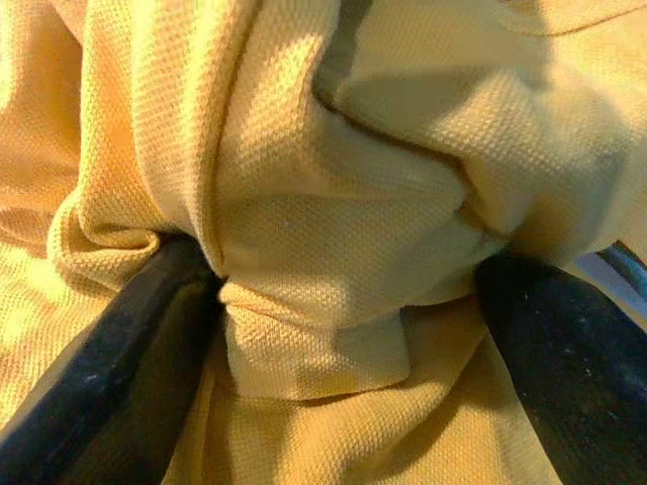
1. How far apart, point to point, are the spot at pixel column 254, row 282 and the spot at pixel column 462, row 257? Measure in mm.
Close to 41 mm.
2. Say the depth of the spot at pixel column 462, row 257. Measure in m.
Close to 0.081 m.
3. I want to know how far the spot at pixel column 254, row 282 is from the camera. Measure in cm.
That's 7.4 cm.
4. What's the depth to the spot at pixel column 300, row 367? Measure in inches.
Around 3.2 in.
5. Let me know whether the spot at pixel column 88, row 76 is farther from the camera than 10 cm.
no
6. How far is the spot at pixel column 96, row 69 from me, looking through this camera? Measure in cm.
It's roughly 6.4 cm from the lens.
